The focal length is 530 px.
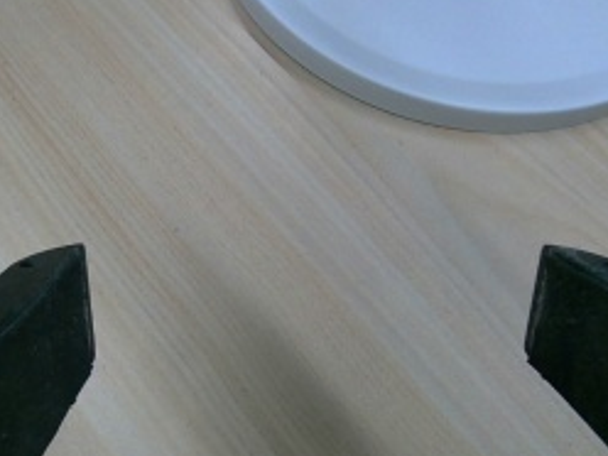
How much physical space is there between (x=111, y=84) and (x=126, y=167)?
0.033 metres

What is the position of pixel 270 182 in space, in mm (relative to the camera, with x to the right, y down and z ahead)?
(-11, -15, 177)

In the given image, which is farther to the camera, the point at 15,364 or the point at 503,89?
the point at 503,89

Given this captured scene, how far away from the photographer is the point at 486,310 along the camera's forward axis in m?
0.171

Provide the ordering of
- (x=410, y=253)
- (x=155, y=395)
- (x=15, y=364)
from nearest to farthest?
(x=15, y=364), (x=155, y=395), (x=410, y=253)

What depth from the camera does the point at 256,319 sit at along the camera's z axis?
162 mm

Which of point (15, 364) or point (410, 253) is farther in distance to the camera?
point (410, 253)

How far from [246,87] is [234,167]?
1.23 inches

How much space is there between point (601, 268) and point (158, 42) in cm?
16.0

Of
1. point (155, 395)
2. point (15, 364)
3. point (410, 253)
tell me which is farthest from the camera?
point (410, 253)

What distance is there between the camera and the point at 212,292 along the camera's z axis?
0.163 m

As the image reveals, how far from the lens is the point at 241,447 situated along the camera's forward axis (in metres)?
0.150

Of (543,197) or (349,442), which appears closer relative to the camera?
(349,442)

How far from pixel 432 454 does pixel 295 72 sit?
13.3 centimetres

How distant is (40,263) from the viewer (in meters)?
0.084

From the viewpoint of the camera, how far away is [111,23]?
190 mm

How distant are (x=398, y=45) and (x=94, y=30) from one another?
0.356 ft

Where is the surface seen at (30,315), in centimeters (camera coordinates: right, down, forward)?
(-3.8, 1.2, 7.1)

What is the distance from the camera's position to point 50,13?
18.9 centimetres

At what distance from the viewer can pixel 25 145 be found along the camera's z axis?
0.565ft

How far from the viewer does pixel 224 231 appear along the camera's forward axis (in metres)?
0.170

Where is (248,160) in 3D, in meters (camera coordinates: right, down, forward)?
(-0.019, -0.023, 0.179)

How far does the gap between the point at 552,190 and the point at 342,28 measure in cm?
9.0
